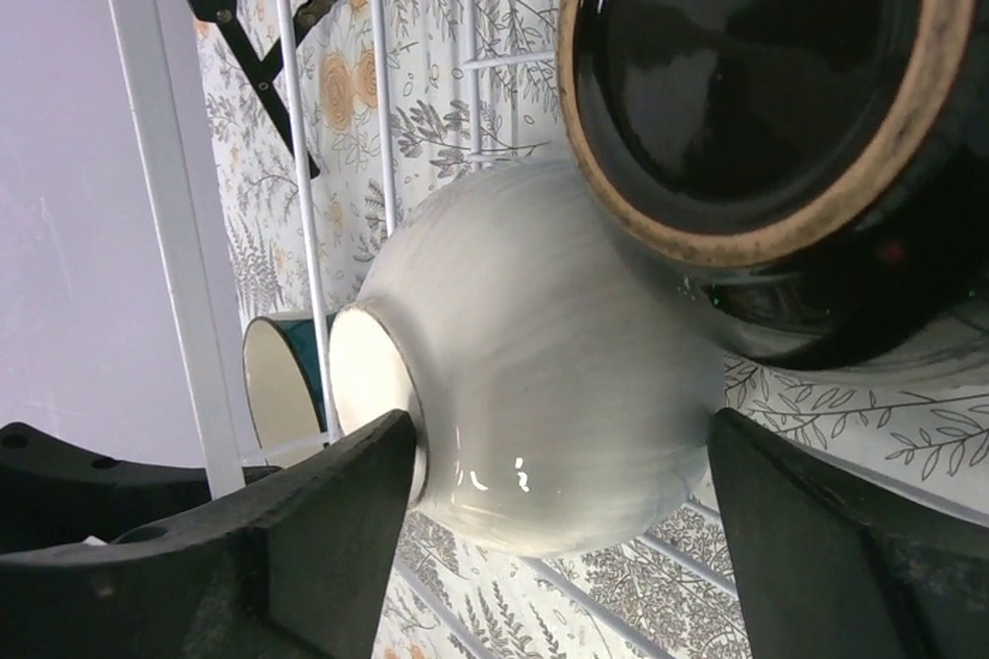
closer to camera: the dark brown bowl located at 876,158 or the white bowl located at 507,335?
Answer: the dark brown bowl
What width must the gripper clear to close on the white bowl located at 507,335?
Answer: 96 mm
